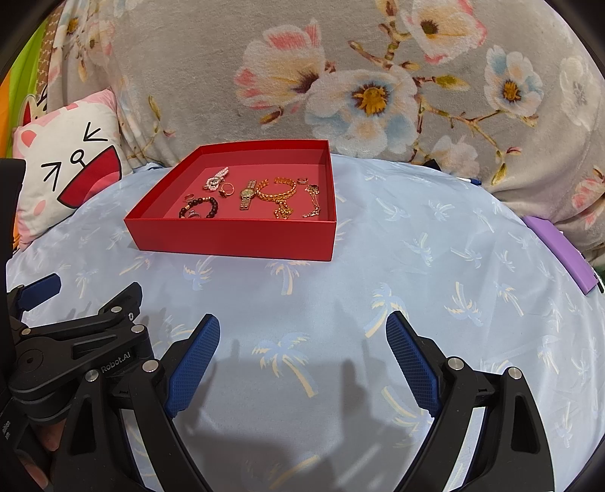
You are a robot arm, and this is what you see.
How far is the spot at (335, 105) from me, looking through this camera? In cm, please. -> 37.4 cm.
What's the distance to the spot at (294, 297) from the camera position? In cm, please. -> 19.6 cm.
What's the z-distance of the spot at (437, 369) from the camera? In cm, please. -> 6.4 cm.
